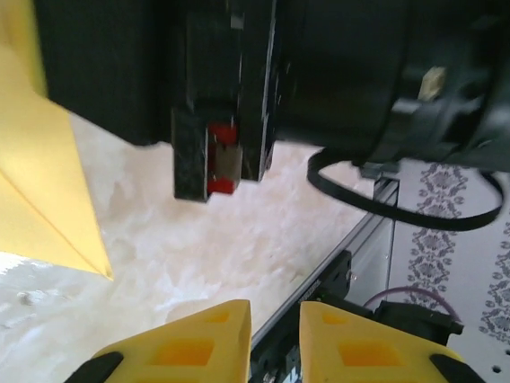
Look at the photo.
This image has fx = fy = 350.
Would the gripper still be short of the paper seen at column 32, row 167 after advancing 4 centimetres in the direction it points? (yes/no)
yes

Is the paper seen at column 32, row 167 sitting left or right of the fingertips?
left

